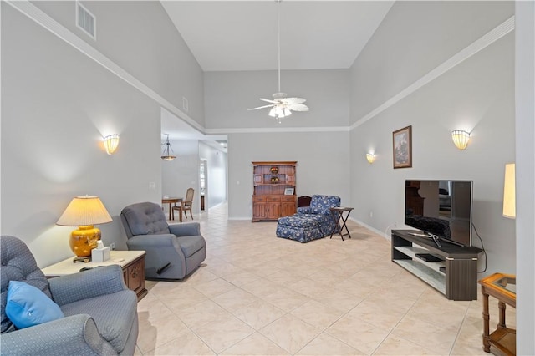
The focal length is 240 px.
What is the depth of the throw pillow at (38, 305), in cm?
134.4
